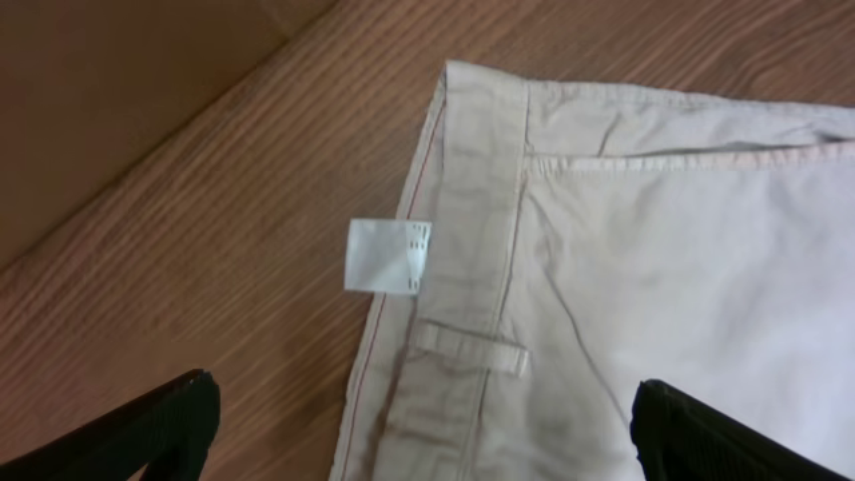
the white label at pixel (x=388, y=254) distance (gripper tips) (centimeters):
13.5
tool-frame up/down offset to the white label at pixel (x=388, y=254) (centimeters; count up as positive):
-3.3
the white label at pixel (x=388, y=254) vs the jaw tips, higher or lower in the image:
higher
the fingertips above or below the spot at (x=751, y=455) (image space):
above
